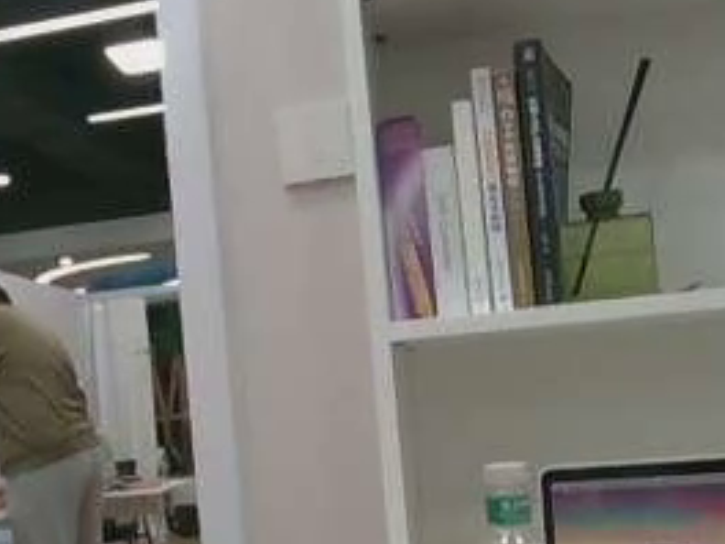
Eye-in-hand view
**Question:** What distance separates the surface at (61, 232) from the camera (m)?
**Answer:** 7.359m

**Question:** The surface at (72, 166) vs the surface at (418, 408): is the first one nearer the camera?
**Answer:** nope

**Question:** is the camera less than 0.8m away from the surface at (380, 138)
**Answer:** nope

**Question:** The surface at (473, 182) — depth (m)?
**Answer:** 1.089m

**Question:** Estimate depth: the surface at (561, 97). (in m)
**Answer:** 1.199m

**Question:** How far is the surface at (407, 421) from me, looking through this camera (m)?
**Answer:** 1.134m

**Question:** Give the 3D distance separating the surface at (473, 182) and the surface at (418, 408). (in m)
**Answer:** 0.290m

